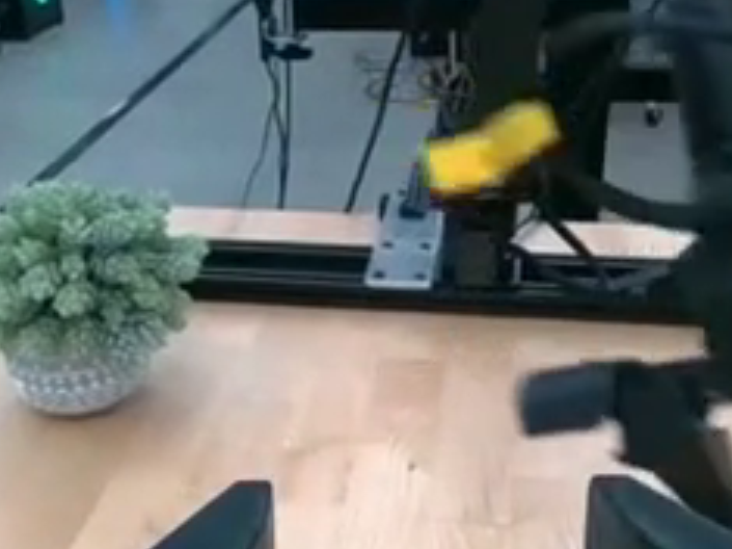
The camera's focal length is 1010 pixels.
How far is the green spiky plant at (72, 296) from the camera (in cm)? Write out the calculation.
Actual size ≈ 10.6 cm
Edge pixels: (62, 359), (90, 190)
Size in pixels = √((90 - 62)² + (359 - 190)²) = 171 px
Distance = focal length · actual size / size in pixels = 1010 · 10.6 / 171 = 62.6 cm
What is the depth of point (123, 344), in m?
0.62
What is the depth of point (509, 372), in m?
0.69
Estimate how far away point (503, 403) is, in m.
0.66
